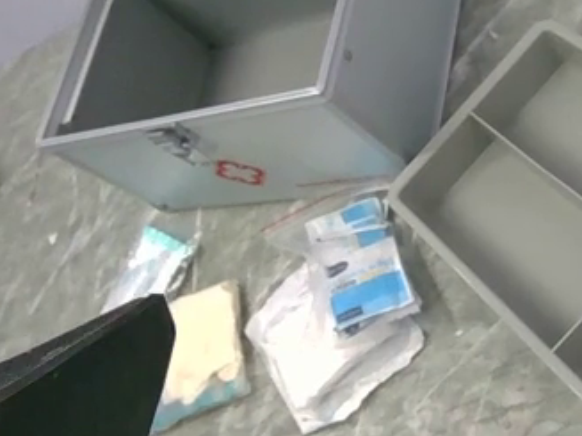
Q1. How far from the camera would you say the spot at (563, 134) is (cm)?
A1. It's about 43.3 cm away.

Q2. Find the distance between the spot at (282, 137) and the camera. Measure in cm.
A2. About 45.8 cm from the camera.

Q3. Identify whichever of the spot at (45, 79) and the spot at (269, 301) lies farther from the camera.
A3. The spot at (45, 79) is farther.

